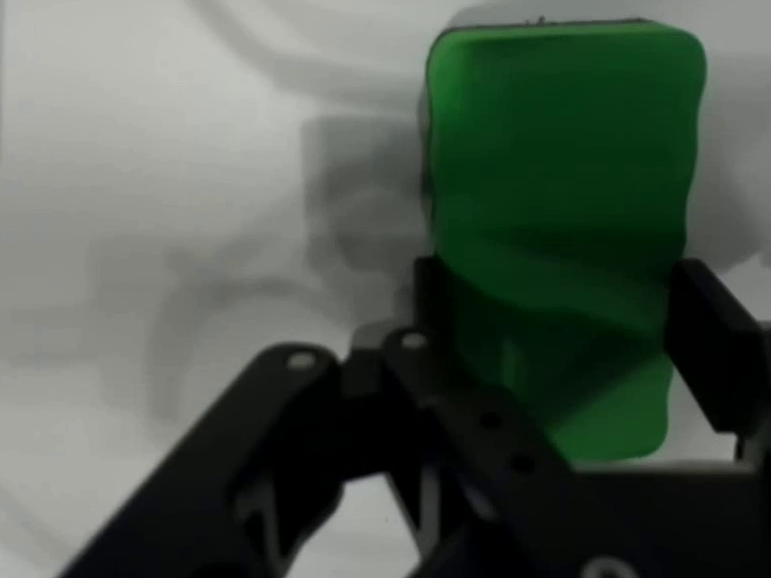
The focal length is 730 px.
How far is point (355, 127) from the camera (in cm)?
16.1
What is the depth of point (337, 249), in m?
0.171
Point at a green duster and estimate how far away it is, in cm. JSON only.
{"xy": [565, 124], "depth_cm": 14.7}
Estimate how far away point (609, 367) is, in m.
0.167
